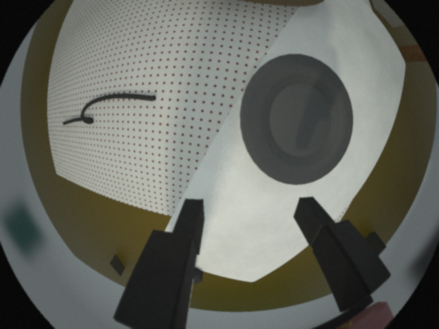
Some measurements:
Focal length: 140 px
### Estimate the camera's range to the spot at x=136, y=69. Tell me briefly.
Around 12.9 cm.

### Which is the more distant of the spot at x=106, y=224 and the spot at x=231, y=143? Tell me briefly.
Looks like the spot at x=106, y=224.

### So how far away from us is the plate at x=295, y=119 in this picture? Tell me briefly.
About 14.0 cm.

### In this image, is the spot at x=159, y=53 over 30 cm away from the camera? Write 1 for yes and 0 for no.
0

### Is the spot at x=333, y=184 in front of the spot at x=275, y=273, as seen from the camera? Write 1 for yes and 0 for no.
1

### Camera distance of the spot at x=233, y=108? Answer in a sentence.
It's roughly 14.5 cm from the lens.

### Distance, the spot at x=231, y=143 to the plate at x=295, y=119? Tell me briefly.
Just about 7.9 cm.

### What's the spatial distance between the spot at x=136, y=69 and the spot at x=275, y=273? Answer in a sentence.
The distance is about 210.7 cm.

